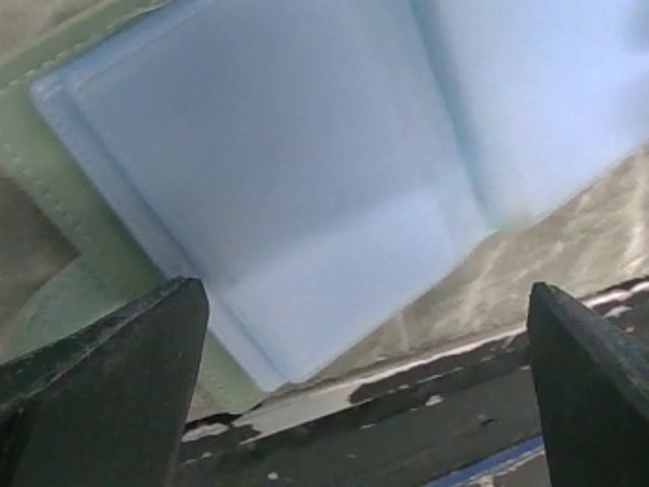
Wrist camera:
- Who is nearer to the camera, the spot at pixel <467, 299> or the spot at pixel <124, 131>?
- The spot at pixel <124, 131>.
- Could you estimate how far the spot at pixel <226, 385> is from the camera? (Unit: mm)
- 178 millimetres.
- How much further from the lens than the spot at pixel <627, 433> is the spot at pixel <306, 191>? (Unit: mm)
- 81 millimetres.
